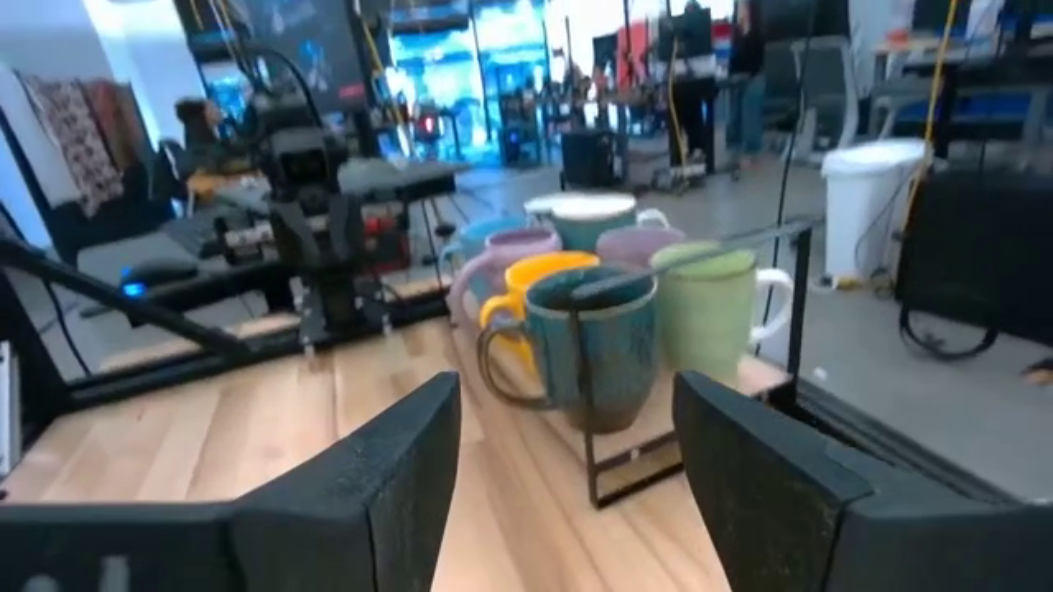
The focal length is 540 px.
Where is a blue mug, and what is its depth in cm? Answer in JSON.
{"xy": [616, 314], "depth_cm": 35.6}
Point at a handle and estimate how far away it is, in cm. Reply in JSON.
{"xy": [774, 278], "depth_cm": 44.2}
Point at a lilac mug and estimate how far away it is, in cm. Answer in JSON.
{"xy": [517, 244], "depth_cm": 58.9}
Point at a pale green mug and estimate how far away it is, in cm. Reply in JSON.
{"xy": [708, 290], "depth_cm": 41.6}
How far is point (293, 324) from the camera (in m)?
0.79
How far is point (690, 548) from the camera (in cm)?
36.3
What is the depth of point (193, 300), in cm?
92.2
